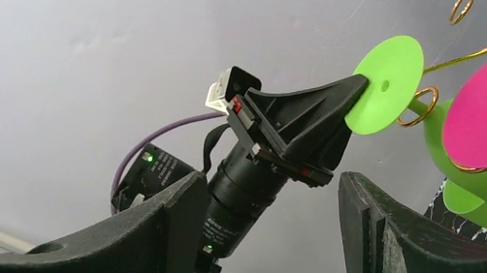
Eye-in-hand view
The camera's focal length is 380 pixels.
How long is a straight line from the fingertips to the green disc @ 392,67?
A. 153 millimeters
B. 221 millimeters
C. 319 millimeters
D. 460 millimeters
A. 153 millimeters
